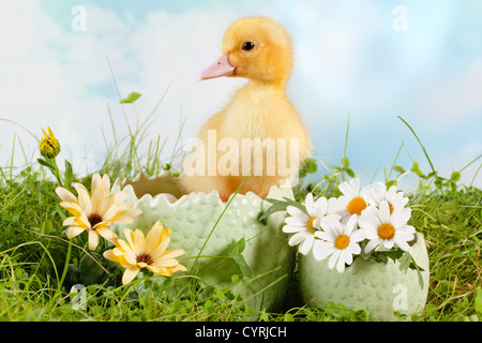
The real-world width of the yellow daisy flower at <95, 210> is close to 4.7 centimeters.
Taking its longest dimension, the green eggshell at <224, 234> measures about 11.7 centimeters.
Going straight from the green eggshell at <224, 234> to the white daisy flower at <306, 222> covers 4.9 centimeters.
